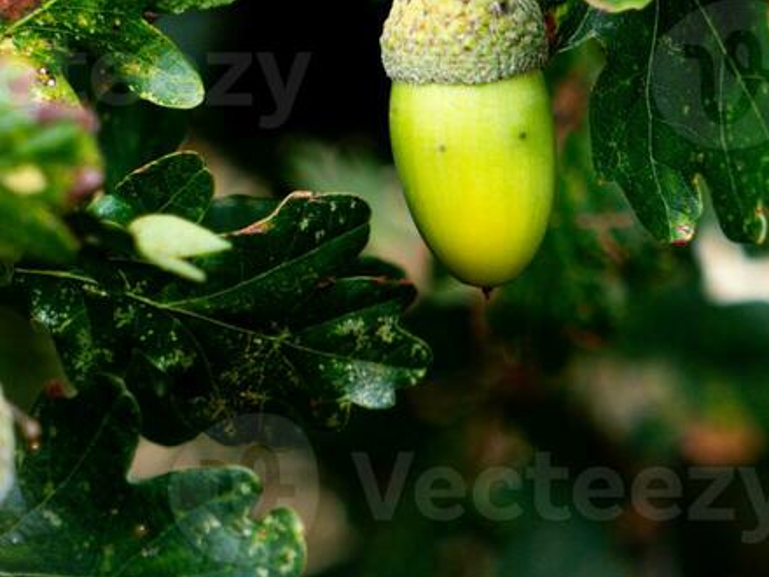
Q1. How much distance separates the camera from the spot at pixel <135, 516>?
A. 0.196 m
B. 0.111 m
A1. A

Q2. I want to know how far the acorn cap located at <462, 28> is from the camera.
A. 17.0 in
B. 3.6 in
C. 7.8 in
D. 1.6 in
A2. C

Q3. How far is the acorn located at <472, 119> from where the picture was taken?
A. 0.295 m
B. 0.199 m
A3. B

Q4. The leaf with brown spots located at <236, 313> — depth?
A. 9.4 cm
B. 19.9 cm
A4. B

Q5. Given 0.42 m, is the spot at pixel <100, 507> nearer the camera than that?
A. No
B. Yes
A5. B

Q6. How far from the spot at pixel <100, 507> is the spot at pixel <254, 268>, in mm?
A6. 26 mm

